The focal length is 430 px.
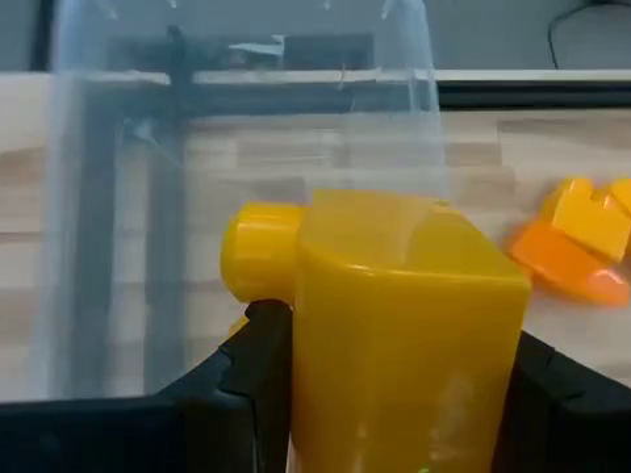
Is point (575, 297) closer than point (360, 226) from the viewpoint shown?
No

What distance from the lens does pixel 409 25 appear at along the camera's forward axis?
22.5 cm

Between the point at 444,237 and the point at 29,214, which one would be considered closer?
the point at 444,237

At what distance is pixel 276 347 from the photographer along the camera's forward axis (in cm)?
7.7

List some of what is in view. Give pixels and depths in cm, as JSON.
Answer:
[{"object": "yellow block", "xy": [393, 322], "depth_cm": 6.9}]

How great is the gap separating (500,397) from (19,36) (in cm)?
167.3

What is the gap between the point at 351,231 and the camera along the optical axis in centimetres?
8.9

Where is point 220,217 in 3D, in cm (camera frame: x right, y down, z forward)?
(-7.7, -1.5, 35.2)

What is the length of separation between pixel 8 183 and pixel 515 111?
0.437 m

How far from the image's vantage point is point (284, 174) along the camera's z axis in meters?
0.361

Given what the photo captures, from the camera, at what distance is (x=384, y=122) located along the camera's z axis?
37.4 cm

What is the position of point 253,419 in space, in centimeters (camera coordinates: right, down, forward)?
(-0.9, 2.7, 6.2)

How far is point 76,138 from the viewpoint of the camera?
34.3 cm

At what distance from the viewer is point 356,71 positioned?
1.209 ft

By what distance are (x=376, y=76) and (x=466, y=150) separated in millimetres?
103

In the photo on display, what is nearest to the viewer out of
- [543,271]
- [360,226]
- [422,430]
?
[422,430]

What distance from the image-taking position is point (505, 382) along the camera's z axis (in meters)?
0.072

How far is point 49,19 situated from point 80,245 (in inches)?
53.38
